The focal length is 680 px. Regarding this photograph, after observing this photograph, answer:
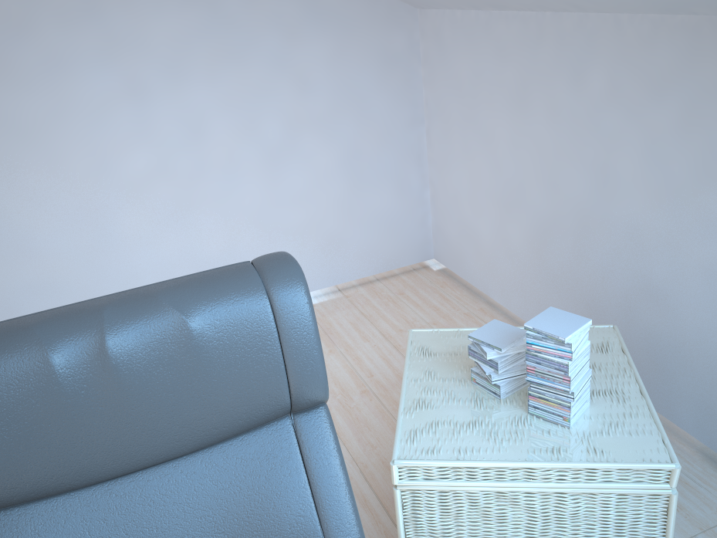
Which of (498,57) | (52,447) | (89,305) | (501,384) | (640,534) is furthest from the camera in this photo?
(498,57)

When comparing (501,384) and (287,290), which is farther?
(501,384)

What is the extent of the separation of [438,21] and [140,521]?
2.95 meters

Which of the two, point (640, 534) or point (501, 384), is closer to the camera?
point (640, 534)

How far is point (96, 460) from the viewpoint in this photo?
1.19m

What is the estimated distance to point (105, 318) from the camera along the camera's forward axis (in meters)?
1.18

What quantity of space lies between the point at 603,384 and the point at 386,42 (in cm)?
228

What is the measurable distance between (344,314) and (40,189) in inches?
65.6

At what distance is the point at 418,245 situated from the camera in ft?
13.7

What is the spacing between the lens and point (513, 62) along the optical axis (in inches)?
117

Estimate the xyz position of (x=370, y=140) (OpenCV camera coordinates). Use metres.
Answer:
(0.07, -0.72, 3.81)

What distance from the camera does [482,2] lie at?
2941 millimetres

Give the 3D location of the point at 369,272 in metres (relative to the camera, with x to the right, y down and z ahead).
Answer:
(0.06, 0.02, 4.10)

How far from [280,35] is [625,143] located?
5.91 feet

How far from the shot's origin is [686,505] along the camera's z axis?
2.30 meters

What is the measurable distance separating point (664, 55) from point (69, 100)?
252cm

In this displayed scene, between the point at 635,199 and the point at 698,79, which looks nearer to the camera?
the point at 698,79

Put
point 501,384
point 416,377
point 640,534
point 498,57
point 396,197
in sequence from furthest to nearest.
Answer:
point 396,197
point 498,57
point 416,377
point 501,384
point 640,534

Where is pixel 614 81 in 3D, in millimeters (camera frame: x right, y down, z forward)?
(913, -669, 2452)

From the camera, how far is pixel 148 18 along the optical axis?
3.16 meters

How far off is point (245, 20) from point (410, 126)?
1.08 meters

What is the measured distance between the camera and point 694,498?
7.62ft

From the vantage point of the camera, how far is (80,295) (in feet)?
11.4
